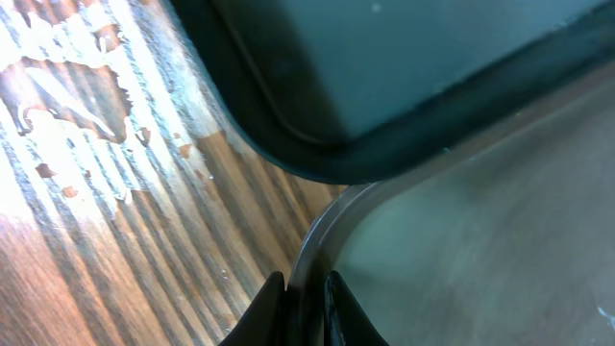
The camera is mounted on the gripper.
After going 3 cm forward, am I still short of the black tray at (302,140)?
No
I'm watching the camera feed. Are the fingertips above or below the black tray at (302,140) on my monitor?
Below
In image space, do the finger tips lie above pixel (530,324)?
Yes
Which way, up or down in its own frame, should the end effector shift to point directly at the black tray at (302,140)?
Up
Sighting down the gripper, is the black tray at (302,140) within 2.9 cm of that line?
No
